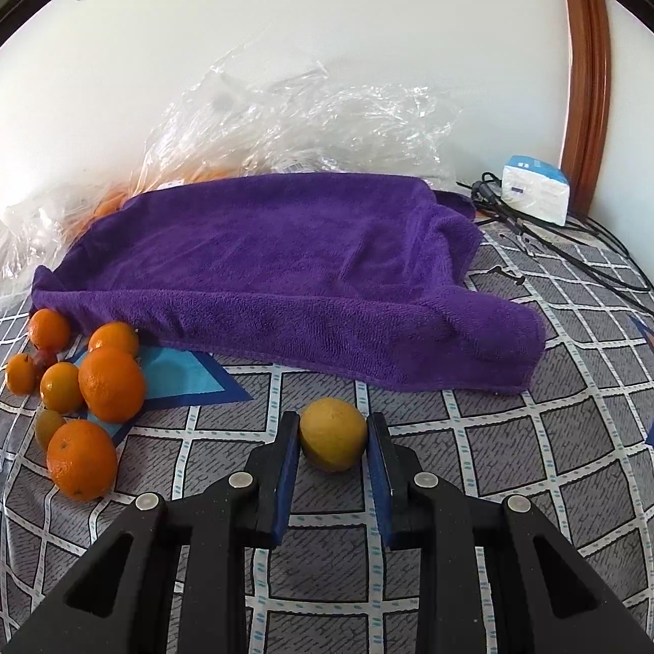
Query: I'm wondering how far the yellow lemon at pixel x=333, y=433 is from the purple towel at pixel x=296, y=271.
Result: The Euclidean distance from the purple towel to the yellow lemon measures 5.4 inches.
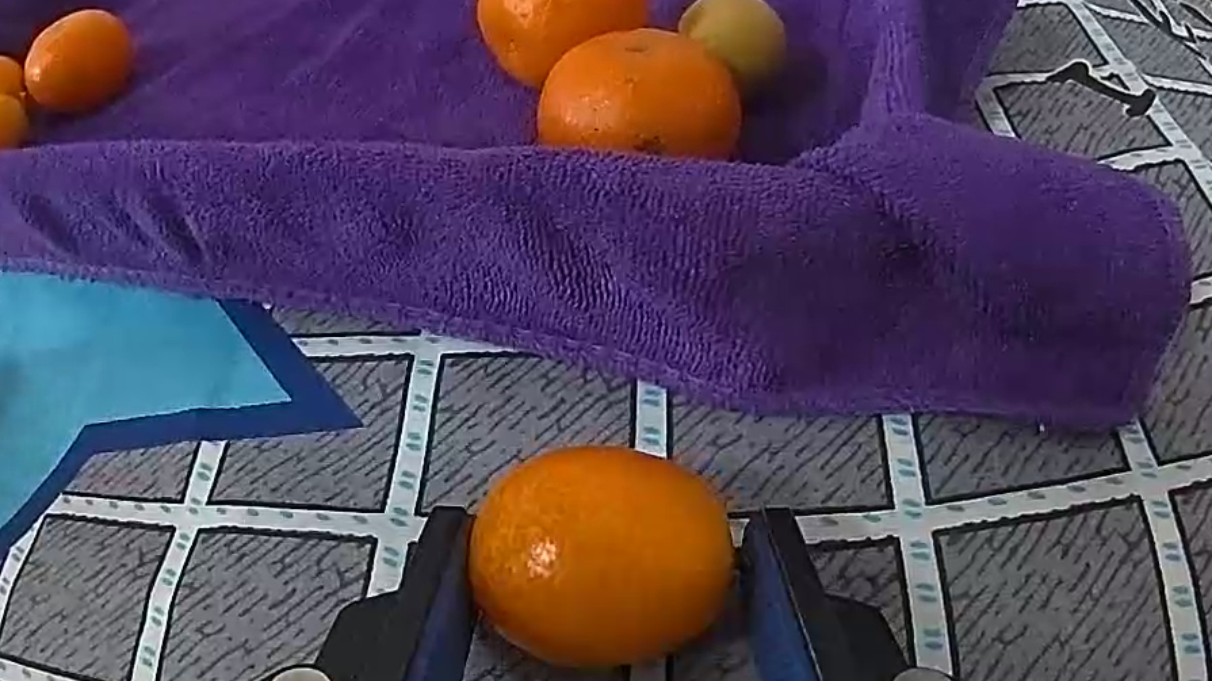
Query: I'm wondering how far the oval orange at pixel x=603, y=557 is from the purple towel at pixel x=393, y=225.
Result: The Euclidean distance from the purple towel to the oval orange measures 2.9 inches.
